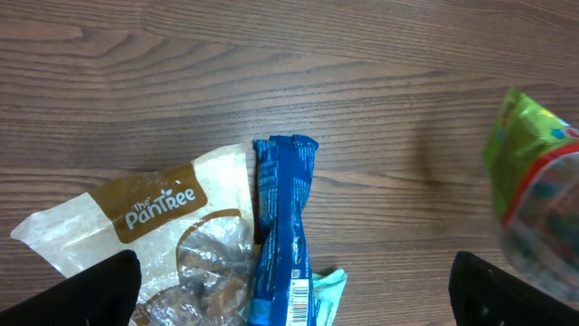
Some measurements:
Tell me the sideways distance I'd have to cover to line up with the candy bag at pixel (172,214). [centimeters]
9.1 left
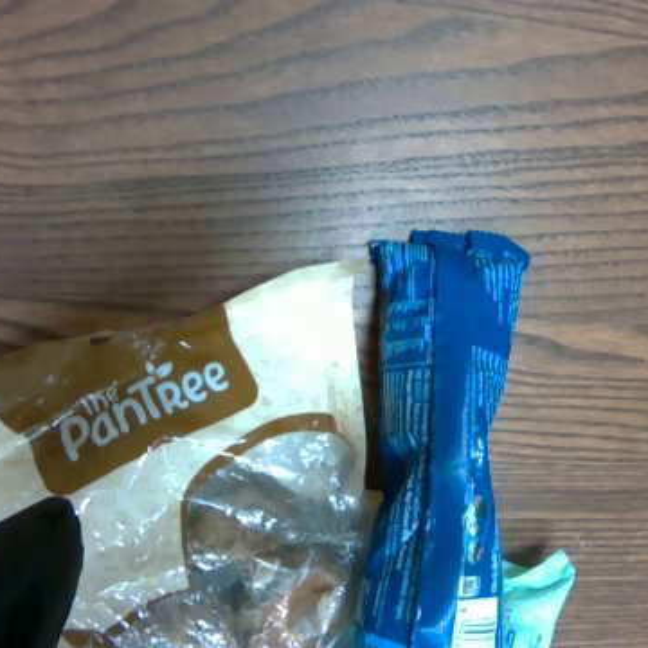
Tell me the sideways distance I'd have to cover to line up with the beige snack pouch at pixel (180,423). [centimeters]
6.3 left
